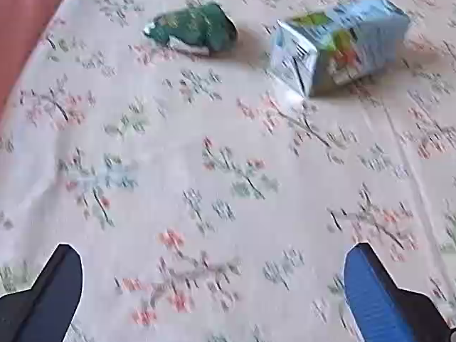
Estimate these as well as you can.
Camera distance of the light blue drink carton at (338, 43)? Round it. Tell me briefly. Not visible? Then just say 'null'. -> 30 centimetres, roughly.
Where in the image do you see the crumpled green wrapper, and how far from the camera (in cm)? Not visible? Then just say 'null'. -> (193, 26), 33 centimetres
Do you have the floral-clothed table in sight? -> Yes.
